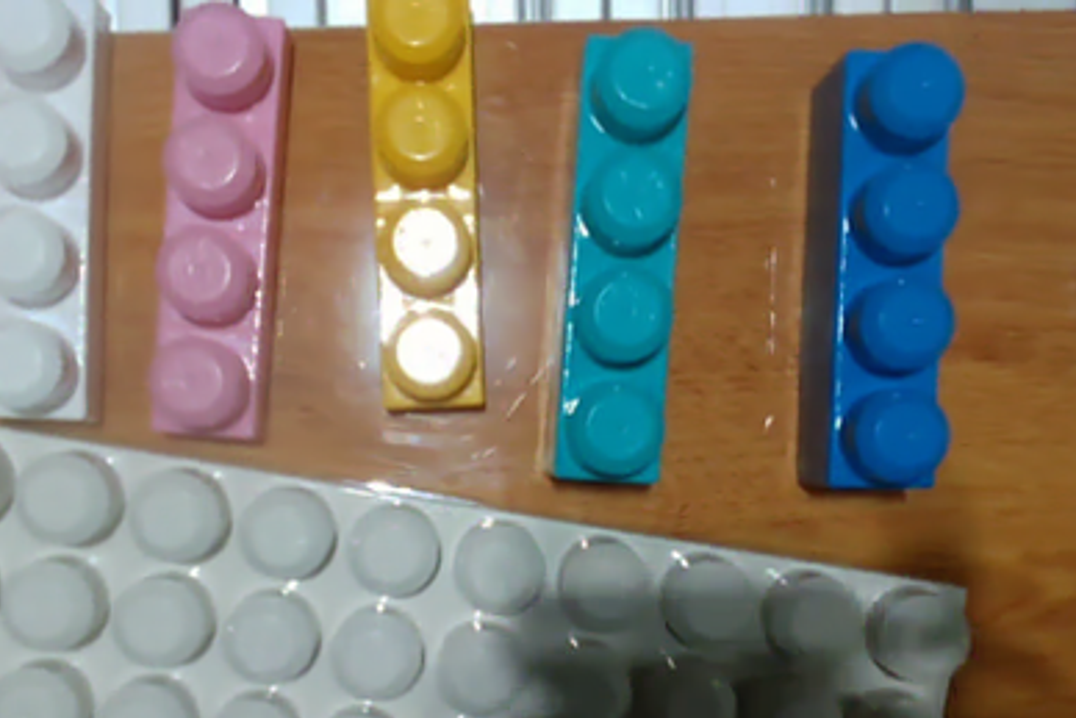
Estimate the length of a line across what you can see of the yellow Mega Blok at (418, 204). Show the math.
Physical size ≈ 3.0 cm
Endpoints: (376, 206), (476, 203)
Apparent size = √((476 - 376)² + (206 - 203)²) = 100 px
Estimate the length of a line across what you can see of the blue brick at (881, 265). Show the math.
Physical size ≈ 4.2 cm
Endpoints: (805, 263), (940, 268)
Apparent size = √((940 - 805)² + (268 - 263)²) = 135 px
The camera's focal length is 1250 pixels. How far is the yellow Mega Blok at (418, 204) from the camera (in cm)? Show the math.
Distance from the camera = focal length · physical size / apparent size = 1250 · 3.0 / 100 = 37.5 cm
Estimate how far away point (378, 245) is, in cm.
36.7
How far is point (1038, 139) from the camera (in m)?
0.40
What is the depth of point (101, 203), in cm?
38.6
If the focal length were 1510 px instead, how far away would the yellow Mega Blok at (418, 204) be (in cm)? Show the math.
Distance from the camera = focal length · physical size / apparent size = 1510 · 3.0 / 100 = 45.3 cm
